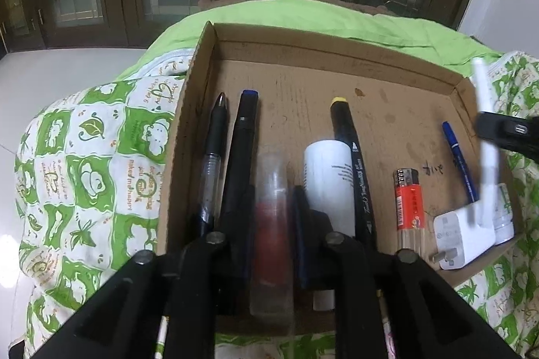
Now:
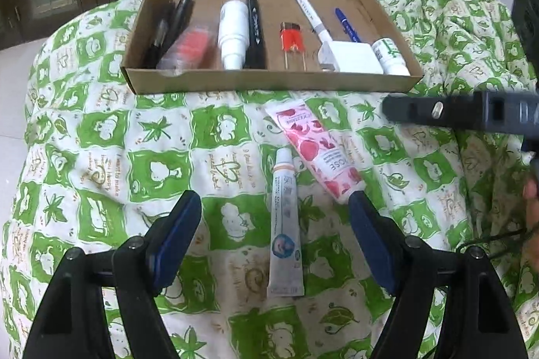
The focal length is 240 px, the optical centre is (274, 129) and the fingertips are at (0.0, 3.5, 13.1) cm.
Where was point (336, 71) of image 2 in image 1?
[462, 263]
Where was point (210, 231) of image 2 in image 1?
out of view
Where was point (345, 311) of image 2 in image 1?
out of view
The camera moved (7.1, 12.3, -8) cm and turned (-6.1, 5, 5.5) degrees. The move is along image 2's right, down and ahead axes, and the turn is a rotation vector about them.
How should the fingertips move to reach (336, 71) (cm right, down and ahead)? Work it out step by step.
Same point in image 1: (462, 263)
Lens distortion: too large to triangulate
Estimated depth ~ 20.1 cm
Right of the camera ~ 5.5 cm
Down from the camera ~ -5.0 cm
Offset = (right, down, depth) - fingertips = (5.5, -5.0, 20.1) - (0.0, 3.5, 13.1) = (5.5, -8.5, 7.0) cm
Would closing now pinch that exact spot? no
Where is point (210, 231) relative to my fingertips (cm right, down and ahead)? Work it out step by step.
Same point in image 1: out of view, so can't triangulate
Estimated depth ~ 13.0 cm
Right of the camera ~ -3.8 cm
Down from the camera ~ 6.1 cm
Offset = (right, down, depth) - fingertips = (-3.8, 6.1, 13.0) - (0.0, 3.5, 13.1) = (-3.8, 2.6, -0.1) cm
Would closing now pinch that exact spot? no
